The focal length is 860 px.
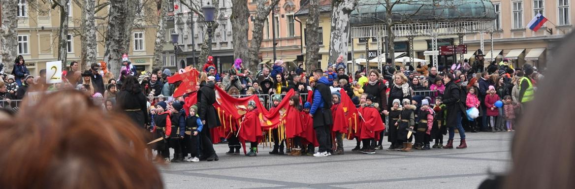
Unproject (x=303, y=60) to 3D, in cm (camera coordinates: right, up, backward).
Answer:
(76, 165, -4200)

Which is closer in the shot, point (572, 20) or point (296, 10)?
point (572, 20)

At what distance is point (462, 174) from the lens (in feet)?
41.1

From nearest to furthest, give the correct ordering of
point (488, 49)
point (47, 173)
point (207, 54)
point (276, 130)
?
point (47, 173), point (276, 130), point (207, 54), point (488, 49)

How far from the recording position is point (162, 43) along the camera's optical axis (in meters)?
49.7

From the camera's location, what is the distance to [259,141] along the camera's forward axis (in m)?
17.3

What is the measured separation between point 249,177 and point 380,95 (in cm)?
633

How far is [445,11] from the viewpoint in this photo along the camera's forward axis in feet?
120

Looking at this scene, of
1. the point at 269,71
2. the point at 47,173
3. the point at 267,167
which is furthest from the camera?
the point at 269,71

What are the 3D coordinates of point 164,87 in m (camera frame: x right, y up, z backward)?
(-3.05, 0.16, -21.23)

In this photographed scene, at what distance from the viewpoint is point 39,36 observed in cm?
7631

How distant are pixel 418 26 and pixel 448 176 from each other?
24447mm

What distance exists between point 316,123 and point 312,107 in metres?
0.32

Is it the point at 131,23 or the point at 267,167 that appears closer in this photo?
the point at 267,167

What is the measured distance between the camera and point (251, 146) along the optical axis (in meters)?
16.9

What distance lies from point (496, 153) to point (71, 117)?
96 cm

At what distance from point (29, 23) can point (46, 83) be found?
7782cm

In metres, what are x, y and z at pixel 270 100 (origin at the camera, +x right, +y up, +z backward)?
(-0.39, -0.13, -19.91)

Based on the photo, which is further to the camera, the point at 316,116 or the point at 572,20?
the point at 316,116

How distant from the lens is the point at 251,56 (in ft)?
128

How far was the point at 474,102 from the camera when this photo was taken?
70.6 ft

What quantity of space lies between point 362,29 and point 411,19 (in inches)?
82.3

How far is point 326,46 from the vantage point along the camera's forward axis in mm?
72875
